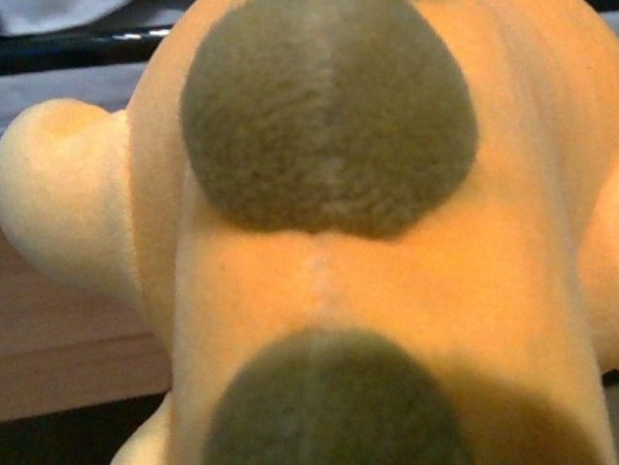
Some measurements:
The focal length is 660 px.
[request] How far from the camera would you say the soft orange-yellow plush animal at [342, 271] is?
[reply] roughly 6.1 cm
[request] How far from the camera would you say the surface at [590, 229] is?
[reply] roughly 11.3 cm
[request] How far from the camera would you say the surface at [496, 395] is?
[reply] roughly 6.1 cm
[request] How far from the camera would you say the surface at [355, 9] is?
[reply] roughly 6.3 cm
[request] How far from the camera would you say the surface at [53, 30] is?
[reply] roughly 29.1 cm
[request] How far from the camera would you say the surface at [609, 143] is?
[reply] roughly 11.7 cm
